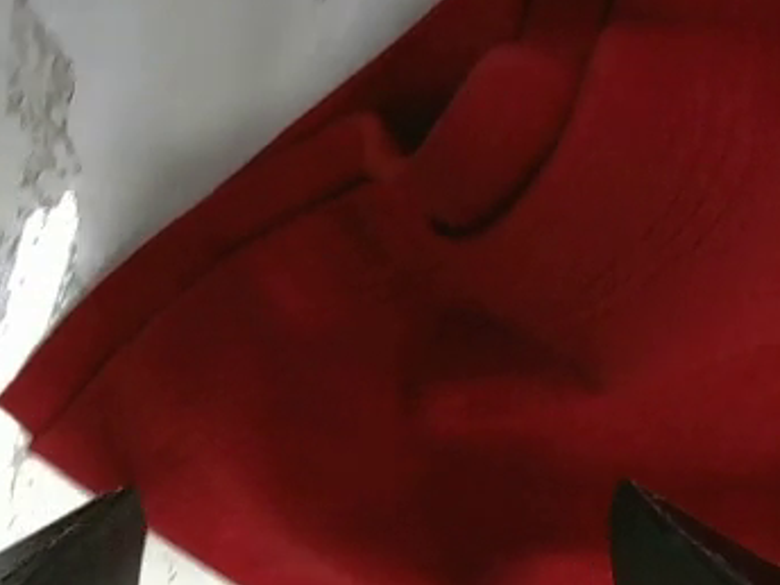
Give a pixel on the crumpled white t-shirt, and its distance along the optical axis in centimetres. There isn't a crumpled white t-shirt in this view.
Measure the sideways offset of the dark red t-shirt located at (767, 246) from the jaws. [centimetres] right by 6.9 centimetres
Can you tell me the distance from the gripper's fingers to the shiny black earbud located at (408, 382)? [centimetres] I can't answer that: there isn't a shiny black earbud in the photo.
